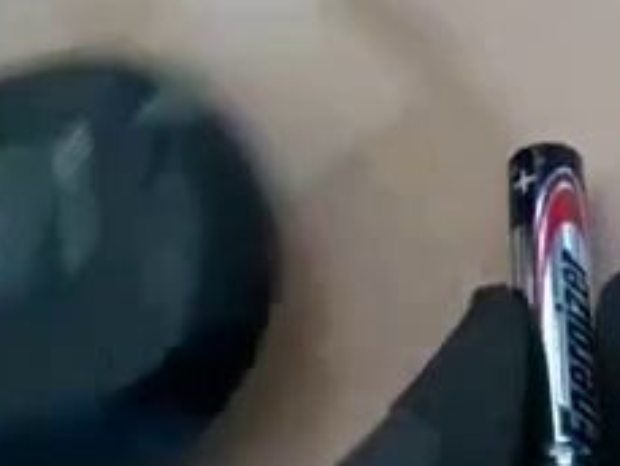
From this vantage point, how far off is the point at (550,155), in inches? 3.9 inches
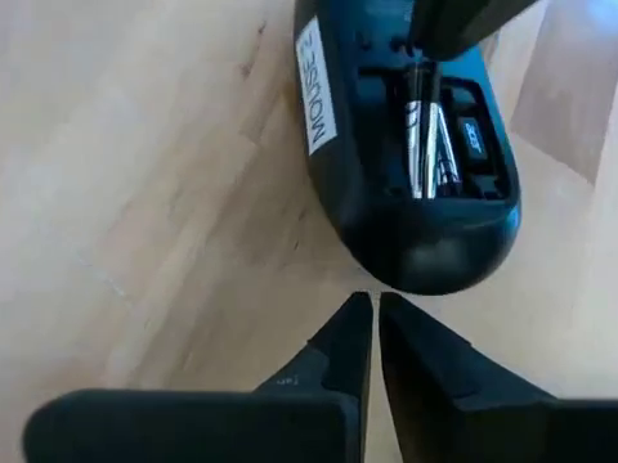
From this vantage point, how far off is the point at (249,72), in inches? 5.3 inches
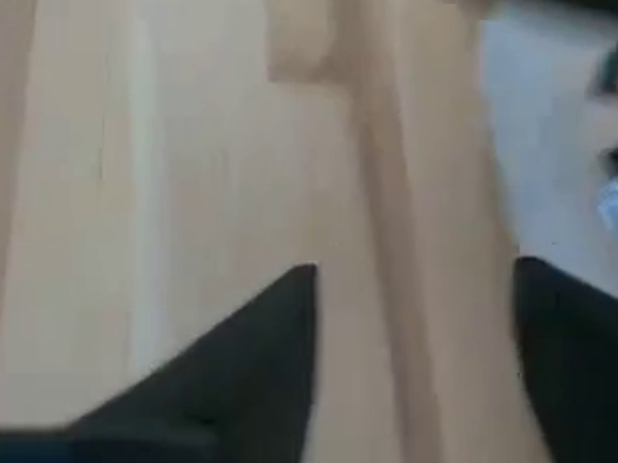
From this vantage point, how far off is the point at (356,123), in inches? 8.9 inches
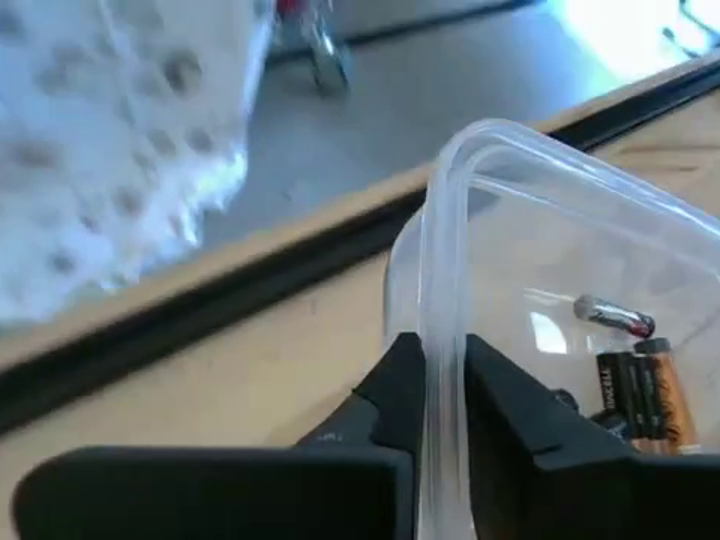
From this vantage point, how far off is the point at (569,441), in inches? 2.3 inches
